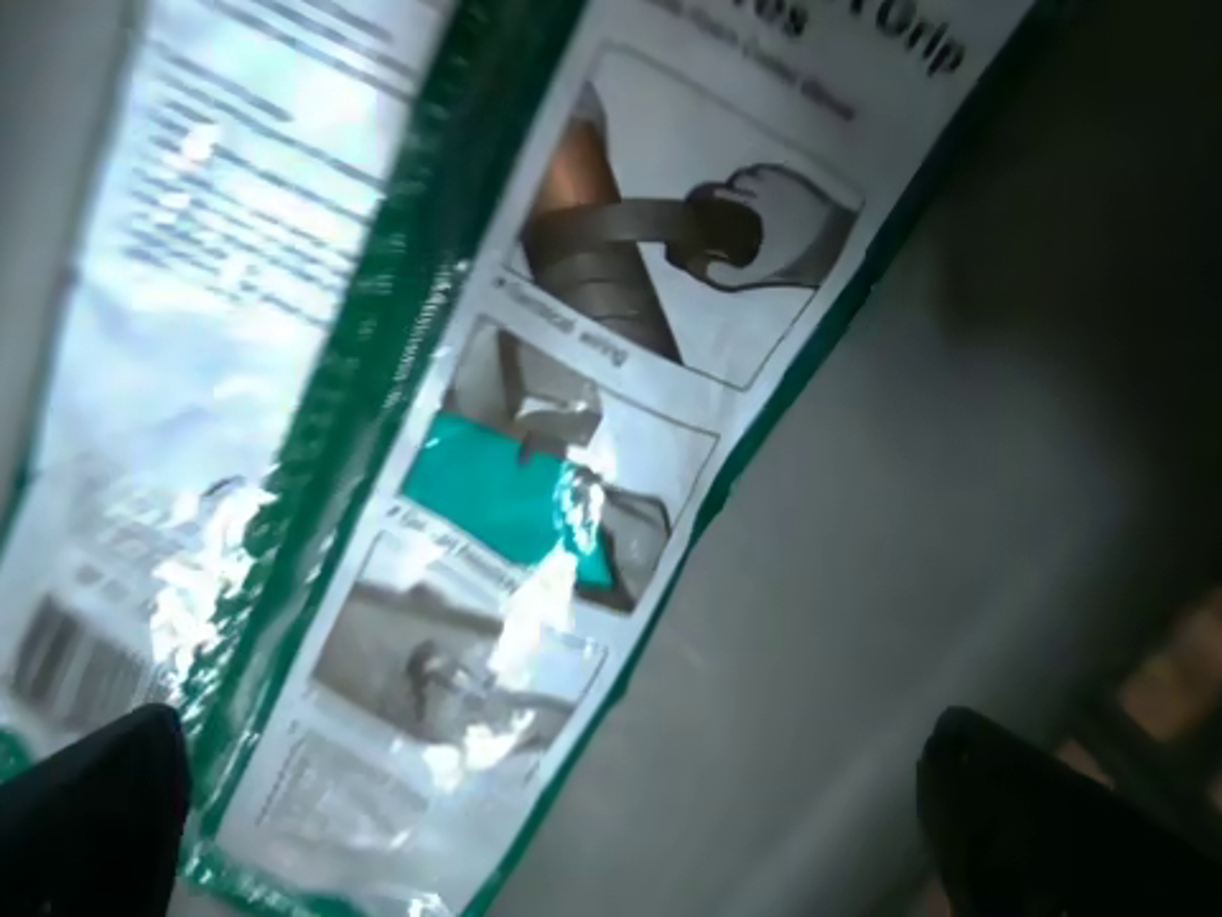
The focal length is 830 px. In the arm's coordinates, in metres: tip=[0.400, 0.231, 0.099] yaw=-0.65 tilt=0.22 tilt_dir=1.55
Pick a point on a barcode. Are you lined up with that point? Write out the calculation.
Barcode: pixel (59, 668)
Where the gripper would land: (587, 539)
Gap right in the picture ≈ -0.122 m
Gap up in the picture ≈ -0.041 m
Picture right, in the arm's axes = (cos(yaw), sin(yaw)) = (cos(-0.65), sin(-0.65)) = (0.796, -0.605)
Picture up, in the arm's axes = (-sin(yaw), cos(yaw)) = (0.605, 0.796)
Move = gap right * picture right + gap up * picture up = -0.122 * (0.796, -0.605) + (-0.041) * (0.605, 0.796) = (-0.122, 0.041) m
New position = tip + move = (0.400, 0.231) + (-0.122, 0.041) = (0.278, 0.272) m
Length of the move = sqrt((-0.122)^2 + 0.041^2) = 0.129 m
Lined up (within 0.02 m)? 0.129 >= 0.02, so no
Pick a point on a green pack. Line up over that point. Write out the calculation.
Green pack: pixel (492, 513)
Where the gripper would land: (587, 539)
Gap right in the picture ≈ -0.019 m
Gap up in the picture ≈ 0.005 m
Picture right, in the arm's axes = (cos(yaw), sin(yaw)) = (cos(-0.65), sin(-0.65)) = (0.796, -0.605)
Picture up, in the arm's axes = (-sin(yaw), cos(yaw)) = (0.605, 0.796)
Move = gap right * picture right + gap up * picture up = -0.019 * (0.796, -0.605) + 0.005 * (0.605, 0.796) = (-0.012, 0.015) m
New position = tip + move = (0.400, 0.231) + (-0.012, 0.015) = (0.388, 0.246) m
Length of the move = sqrt((-0.012)^2 + 0.015^2) = 0.019 m
Lined up already (within 0.02 m)? 0.019 < 0.02, so yes
